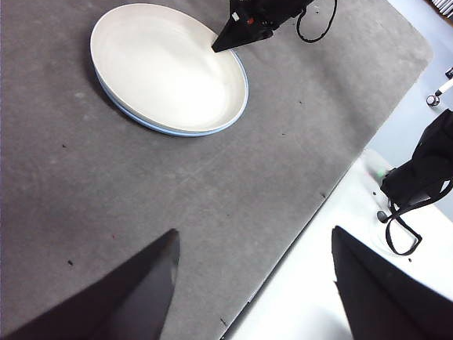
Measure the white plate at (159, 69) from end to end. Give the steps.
Real size ≈ 20.8 cm
Endpoints: (96, 25), (239, 116)
Apparent size = √((239 − 96)² + (116 − 25)²) = 169 px
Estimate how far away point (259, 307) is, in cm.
38.8
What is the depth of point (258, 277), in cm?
40.4
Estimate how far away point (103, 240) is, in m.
0.35
